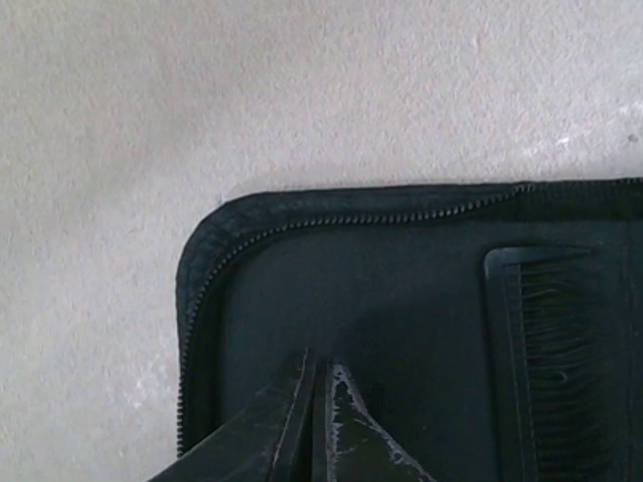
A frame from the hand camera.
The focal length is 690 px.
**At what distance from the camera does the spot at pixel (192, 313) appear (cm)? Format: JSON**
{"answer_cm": 17.7}

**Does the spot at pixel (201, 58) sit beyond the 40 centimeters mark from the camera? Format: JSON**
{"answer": false}

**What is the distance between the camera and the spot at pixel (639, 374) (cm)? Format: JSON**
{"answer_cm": 15.1}

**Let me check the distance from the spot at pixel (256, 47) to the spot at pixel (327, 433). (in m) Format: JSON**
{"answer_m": 0.112}

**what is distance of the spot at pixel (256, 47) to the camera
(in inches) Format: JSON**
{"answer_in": 6.9}

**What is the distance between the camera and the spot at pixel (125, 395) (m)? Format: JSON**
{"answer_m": 0.187}

